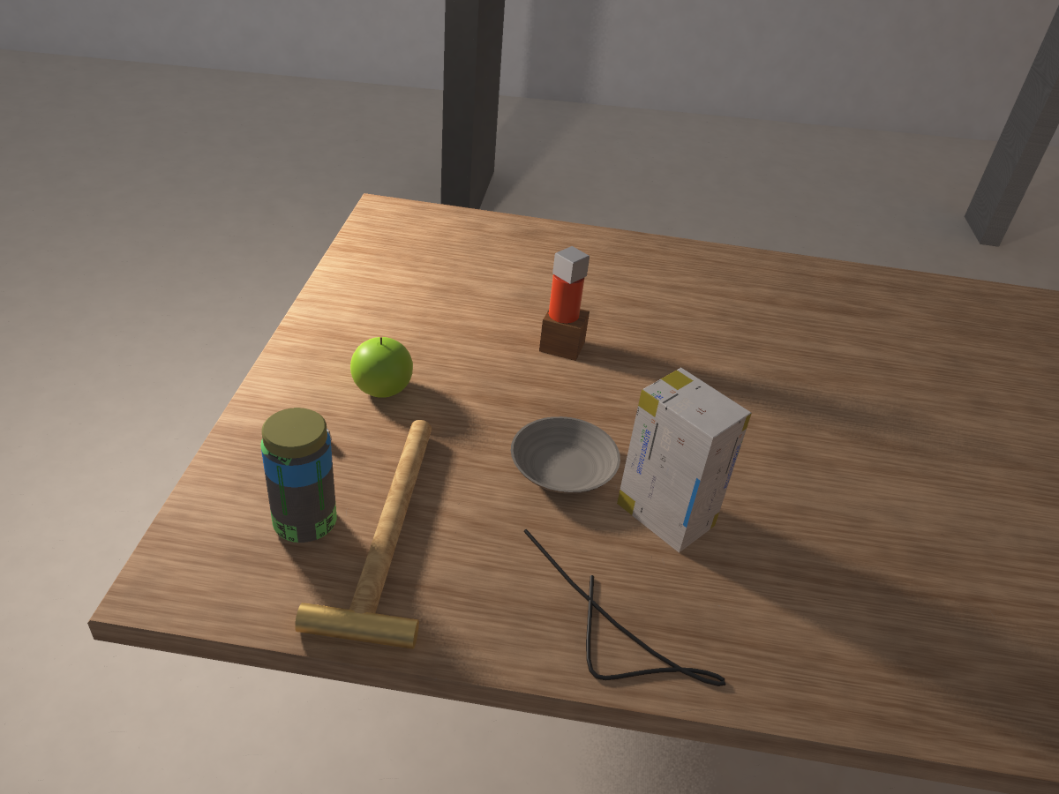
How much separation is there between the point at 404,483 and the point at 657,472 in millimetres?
272

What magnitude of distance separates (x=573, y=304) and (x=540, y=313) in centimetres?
13.4

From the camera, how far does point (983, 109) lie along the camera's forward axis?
403.7 cm

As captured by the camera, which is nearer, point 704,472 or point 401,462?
point 704,472

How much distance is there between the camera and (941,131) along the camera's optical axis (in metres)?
4.107

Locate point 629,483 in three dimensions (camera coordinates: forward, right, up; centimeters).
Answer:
(93.9, 10.9, -9.5)

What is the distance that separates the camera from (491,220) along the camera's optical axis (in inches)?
57.59

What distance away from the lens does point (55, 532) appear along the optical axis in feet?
6.013

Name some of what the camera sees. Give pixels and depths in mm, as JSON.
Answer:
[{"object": "block", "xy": [571, 265], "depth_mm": 1088}, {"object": "bowl", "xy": [565, 454], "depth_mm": 1021}]

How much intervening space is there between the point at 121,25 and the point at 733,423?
158.57 inches

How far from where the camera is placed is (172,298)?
8.318ft

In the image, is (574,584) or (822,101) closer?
(574,584)

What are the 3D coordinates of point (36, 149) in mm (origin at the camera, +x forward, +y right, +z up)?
(3201, -1833, 920)

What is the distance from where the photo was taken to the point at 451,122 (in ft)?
8.879

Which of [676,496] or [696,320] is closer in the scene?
[676,496]

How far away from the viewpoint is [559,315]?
1.139 m

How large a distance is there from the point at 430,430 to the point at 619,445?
22.9 cm

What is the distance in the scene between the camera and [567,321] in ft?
3.752
